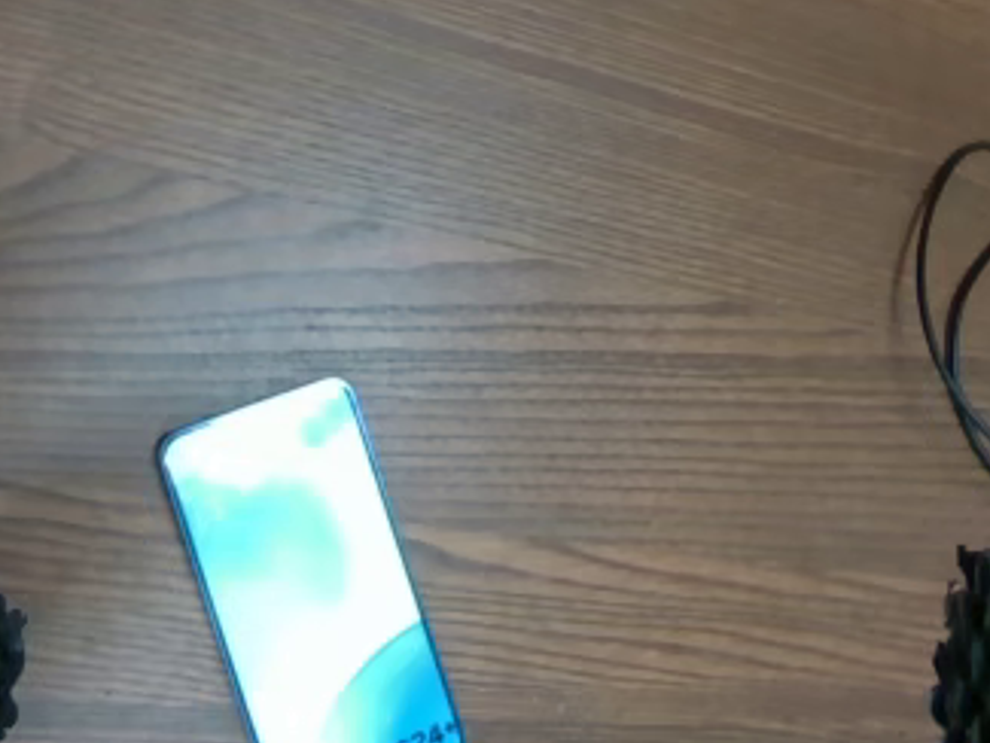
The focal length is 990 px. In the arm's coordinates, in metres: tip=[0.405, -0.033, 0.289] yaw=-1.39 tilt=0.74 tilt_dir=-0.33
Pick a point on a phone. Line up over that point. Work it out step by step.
Phone: at (272, 476)
Going straight down, the gripper lands at: (149, 478)
Gap right in the image ≈ 0.043 m
Gap up in the image ≈ 0.001 m
Image right, in the arm's axes = (cos(yaw), sin(yaw)) = (cos(-1.39), sin(-1.39)) = (0.180, -0.984)
Image up, in the arm's axes = (-sin(yaw), cos(yaw)) = (0.984, 0.180)
Move = gap right × image right + gap up × image up = 0.043 × (0.180, -0.984) + 0.001 × (0.984, 0.180) = (0.009, -0.042) m
Target = tip + move = (0.405, -0.033) + (0.009, -0.042) = (0.414, -0.075) m
Distance to move = √(0.009² + (-0.042)²) = 0.043 m
Lined up before the move (within 0.02 m)? 0.043 ≥ 0.02, so no
